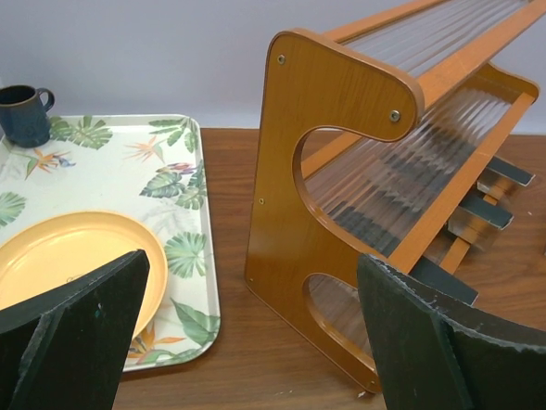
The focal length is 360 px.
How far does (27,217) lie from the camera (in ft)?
1.552

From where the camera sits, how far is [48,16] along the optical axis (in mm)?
538

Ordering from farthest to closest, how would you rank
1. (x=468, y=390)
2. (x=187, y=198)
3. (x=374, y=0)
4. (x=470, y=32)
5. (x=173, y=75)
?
(x=173, y=75) > (x=374, y=0) > (x=187, y=198) > (x=470, y=32) > (x=468, y=390)

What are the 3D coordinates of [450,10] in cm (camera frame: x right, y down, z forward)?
(18.2, -19.8, 36.4)

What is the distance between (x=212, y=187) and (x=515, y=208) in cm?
50.6

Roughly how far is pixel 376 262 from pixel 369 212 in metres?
0.327

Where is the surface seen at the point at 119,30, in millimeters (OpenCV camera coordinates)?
(-244, -277, 564)

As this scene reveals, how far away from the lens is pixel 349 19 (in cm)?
59.3

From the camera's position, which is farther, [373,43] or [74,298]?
[373,43]

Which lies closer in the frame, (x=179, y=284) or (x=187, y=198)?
(x=179, y=284)

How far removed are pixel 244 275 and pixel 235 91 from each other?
0.375 metres

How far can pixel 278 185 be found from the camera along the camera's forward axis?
30.3cm

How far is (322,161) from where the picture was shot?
0.388 metres

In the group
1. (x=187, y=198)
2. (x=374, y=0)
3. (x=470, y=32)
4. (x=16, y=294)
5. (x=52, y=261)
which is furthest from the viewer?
(x=374, y=0)

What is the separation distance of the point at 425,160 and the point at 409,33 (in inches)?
10.97

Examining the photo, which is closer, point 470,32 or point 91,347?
point 91,347

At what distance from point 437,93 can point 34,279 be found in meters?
0.442

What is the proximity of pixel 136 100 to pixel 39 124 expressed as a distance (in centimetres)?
16.5

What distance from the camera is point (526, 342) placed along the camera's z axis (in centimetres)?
6.3

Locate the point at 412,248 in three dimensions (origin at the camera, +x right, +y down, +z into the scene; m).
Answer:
(0.119, 0.037, 0.308)

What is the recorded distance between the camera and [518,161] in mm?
706

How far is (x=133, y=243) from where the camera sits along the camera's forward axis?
45.1cm

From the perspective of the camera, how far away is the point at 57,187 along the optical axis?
51.5 cm
